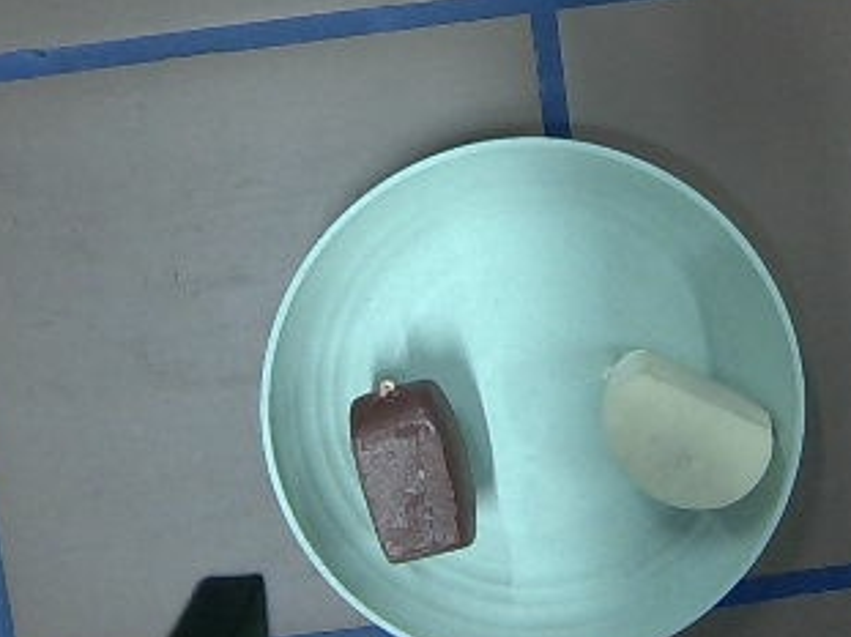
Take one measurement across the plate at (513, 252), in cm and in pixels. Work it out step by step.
Actual span ≈ 19.7 cm
Opposite edges: (261, 404), (803, 404)
Apparent span = 803 - 261 = 542 px
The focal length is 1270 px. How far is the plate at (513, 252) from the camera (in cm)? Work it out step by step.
Distance from the camera = focal length · actual span / apparent span = 1270 · 19.7 / 542 = 46.2 cm
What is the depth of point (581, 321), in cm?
48.3
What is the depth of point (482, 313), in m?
0.483
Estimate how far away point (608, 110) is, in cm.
48.0
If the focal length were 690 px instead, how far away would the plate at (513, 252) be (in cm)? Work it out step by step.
Distance from the camera = focal length · actual span / apparent span = 690 · 19.7 / 542 = 25.1 cm
